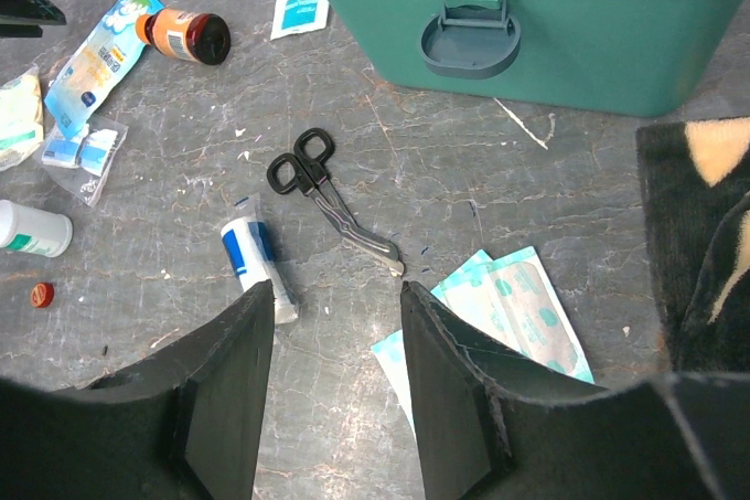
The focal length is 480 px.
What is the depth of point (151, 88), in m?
0.49
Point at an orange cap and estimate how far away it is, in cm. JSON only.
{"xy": [43, 290], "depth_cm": 47.8}
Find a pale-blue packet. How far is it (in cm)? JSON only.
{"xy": [105, 57], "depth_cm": 51.1}
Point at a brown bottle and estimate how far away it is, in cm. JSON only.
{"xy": [190, 35], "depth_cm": 41.9}
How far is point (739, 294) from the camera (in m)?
0.19
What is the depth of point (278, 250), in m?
0.38
